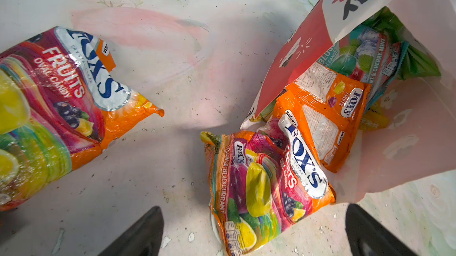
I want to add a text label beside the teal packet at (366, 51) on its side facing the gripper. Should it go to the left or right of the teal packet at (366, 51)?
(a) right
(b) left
b

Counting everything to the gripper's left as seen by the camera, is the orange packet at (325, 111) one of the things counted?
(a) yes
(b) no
b

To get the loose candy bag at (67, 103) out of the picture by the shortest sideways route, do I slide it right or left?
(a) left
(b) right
a

